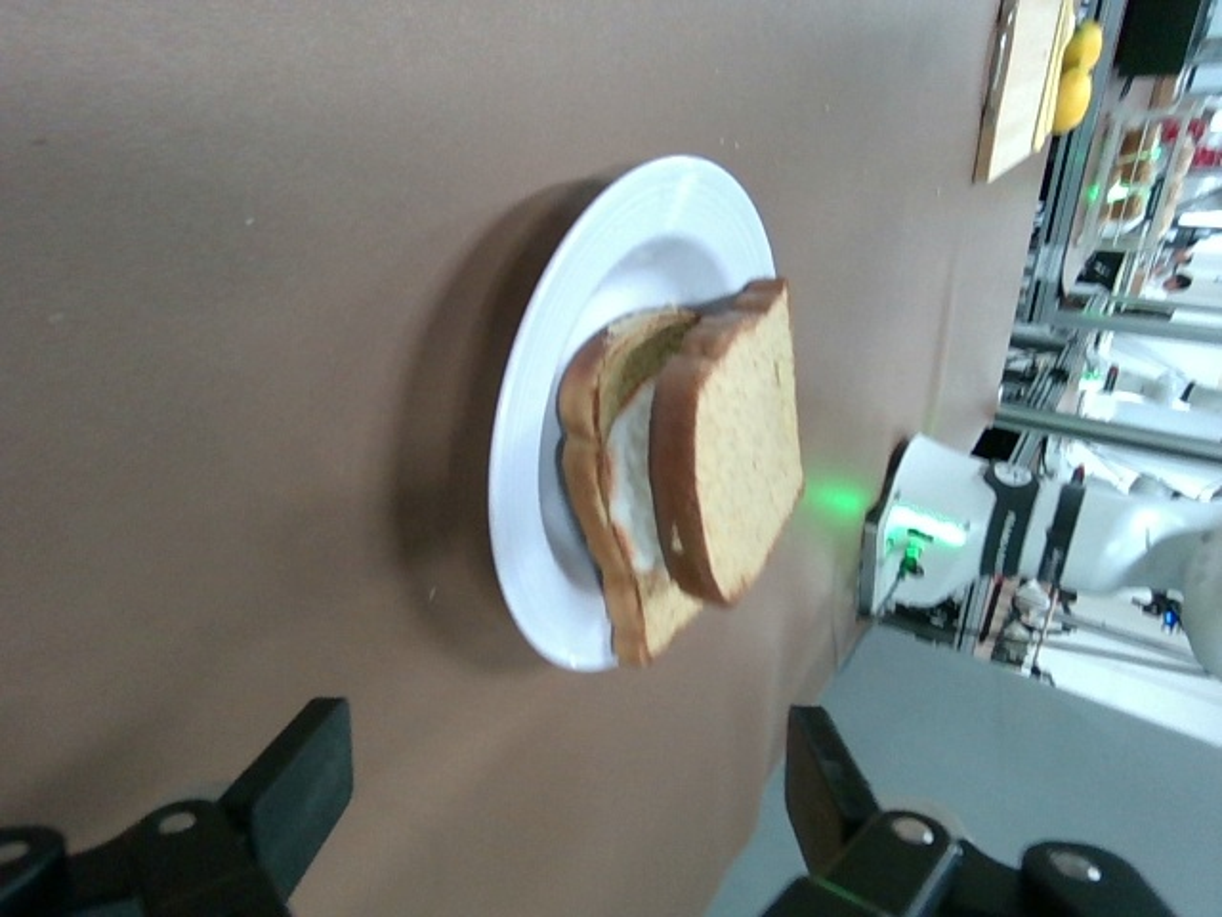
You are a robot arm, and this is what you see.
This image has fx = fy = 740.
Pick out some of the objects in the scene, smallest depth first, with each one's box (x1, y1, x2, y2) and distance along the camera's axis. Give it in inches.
- sandwich: [558, 281, 802, 665]; 10.3 in
- white plate: [489, 157, 775, 671]; 11.7 in
- wooden board: [974, 0, 1065, 181]; 31.3 in
- yellow lemon: [1062, 19, 1104, 71]; 39.0 in
- yellow lemon: [1052, 67, 1092, 136]; 40.0 in

